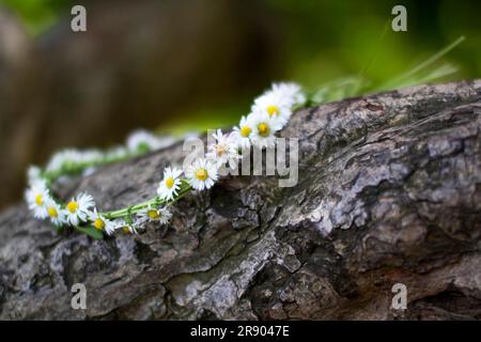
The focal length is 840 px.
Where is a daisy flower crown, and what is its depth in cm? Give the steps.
Position in the image: (172, 177)
Edges: (35, 216), (305, 100)
Apparent size = sqrt((305 - 35)^2 + (216 - 100)^2) = 294 px
True size ≈ 17.0 cm
Depth = focal length * true size / apparent size = 840 * 17.0 / 294 = 48.6 cm
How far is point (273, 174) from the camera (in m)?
0.47
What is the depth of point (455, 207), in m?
0.40
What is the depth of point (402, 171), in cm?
41.6
